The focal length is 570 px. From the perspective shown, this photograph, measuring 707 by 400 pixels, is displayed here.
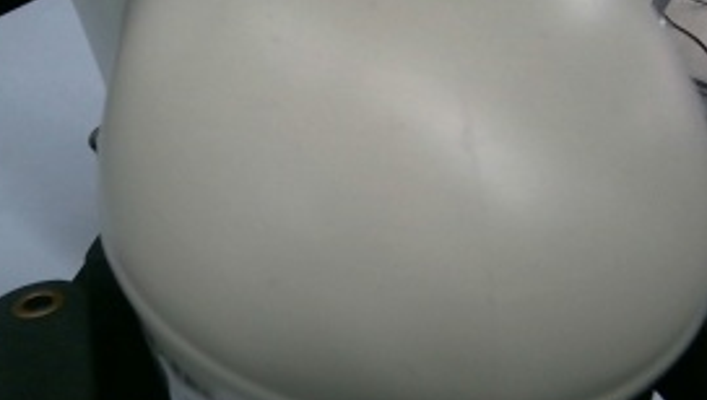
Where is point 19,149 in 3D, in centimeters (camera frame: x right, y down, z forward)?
(-24.0, -3.6, 38.5)

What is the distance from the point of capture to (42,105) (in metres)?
0.415

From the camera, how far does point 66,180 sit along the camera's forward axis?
1.223 ft

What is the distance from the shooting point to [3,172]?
0.370 m

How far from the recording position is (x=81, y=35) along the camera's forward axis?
1.544 feet

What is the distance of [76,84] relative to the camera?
17.01 inches

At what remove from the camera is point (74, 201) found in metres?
0.363

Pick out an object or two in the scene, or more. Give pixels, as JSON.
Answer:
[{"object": "cream pump bottle", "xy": [404, 175]}]

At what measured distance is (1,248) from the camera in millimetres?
336

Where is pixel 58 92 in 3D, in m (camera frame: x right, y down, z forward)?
(-0.234, -0.085, 0.424)

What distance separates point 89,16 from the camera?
0.219 meters
